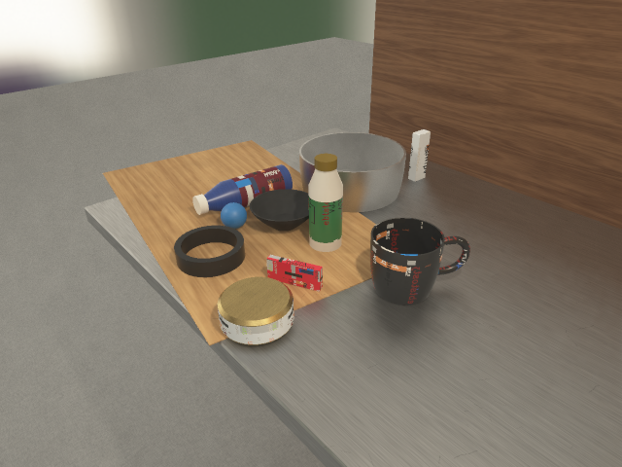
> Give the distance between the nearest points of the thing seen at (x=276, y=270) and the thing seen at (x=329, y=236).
approx. 75mm
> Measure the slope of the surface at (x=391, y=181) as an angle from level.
approx. 87 degrees
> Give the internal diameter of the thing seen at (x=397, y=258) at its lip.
approx. 82mm
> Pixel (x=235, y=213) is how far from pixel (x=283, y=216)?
approx. 80mm
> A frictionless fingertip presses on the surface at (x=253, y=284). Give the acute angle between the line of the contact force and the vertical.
approx. 0 degrees
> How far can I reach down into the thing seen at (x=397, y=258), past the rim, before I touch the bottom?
approx. 71mm
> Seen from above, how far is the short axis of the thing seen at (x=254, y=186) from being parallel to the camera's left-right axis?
approx. 55 degrees
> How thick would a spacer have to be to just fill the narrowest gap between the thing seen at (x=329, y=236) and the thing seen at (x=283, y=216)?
approx. 6mm
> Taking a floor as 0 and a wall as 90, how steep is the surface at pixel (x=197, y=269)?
approx. 90 degrees
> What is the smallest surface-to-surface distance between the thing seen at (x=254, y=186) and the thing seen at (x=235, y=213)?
approx. 11mm
